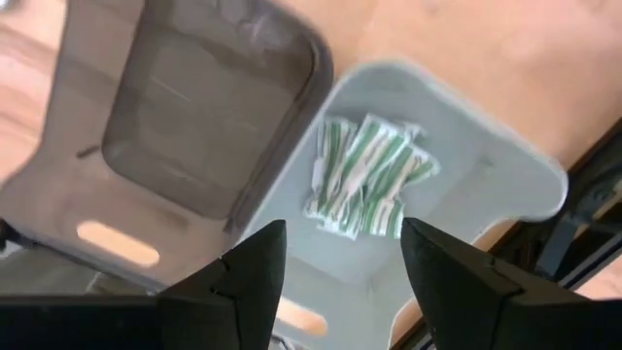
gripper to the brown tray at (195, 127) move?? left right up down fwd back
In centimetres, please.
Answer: left 10.1 cm; up 0.6 cm; forward 14.7 cm
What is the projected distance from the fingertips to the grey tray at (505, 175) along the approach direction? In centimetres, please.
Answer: approximately 10.2 cm
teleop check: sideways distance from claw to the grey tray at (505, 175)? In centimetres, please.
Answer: right 12.0 cm
